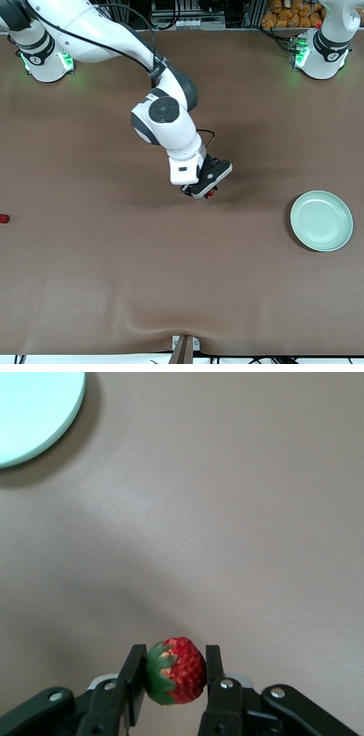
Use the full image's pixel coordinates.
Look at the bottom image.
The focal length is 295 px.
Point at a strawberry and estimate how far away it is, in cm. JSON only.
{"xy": [175, 671], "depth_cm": 13.1}
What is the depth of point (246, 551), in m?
0.272
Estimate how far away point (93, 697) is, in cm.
11.1
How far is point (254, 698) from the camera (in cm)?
11.4
